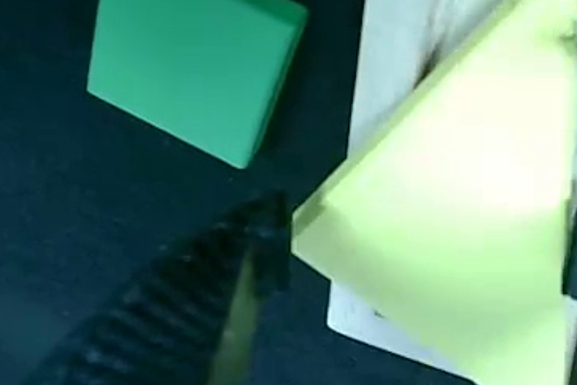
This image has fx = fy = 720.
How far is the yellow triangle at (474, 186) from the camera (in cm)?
13.1
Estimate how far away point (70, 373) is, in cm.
8.8
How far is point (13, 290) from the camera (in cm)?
20.3
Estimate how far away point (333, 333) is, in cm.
17.4
